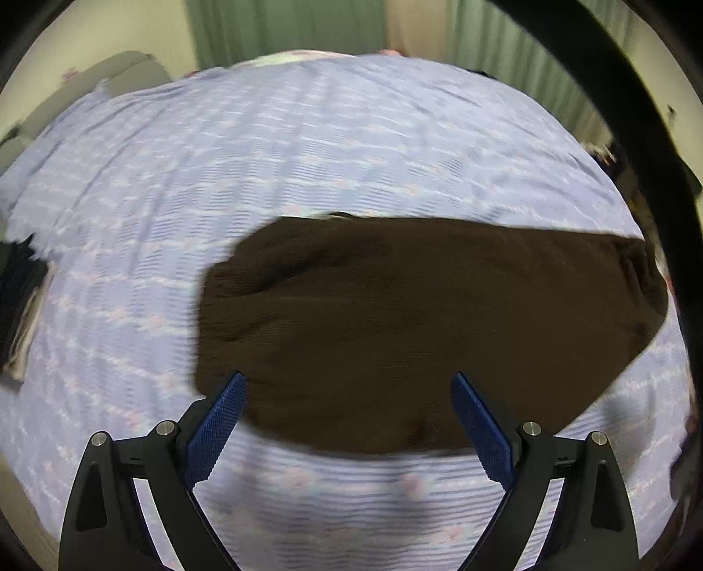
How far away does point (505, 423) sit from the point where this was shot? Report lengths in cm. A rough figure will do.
Approximately 7 cm.
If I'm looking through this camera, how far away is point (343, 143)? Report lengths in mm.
339 mm.
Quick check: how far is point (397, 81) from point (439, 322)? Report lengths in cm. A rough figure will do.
They're about 67 cm apart.
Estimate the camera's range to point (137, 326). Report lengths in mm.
Point (137, 326) sits about 216 mm away.
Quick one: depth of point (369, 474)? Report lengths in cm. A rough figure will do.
Its depth is about 16 cm.
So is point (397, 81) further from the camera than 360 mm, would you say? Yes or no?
yes
